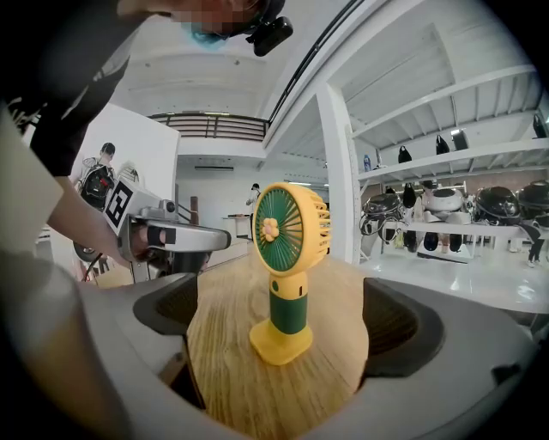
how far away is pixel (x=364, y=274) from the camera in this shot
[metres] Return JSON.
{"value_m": 0.218}
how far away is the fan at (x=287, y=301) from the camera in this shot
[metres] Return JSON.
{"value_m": 0.097}
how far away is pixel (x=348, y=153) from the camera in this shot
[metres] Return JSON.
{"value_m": 1.092}
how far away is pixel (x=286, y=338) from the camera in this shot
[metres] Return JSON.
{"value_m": 0.094}
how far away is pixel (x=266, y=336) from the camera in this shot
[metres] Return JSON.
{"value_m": 0.102}
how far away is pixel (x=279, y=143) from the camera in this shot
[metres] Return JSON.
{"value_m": 2.679}
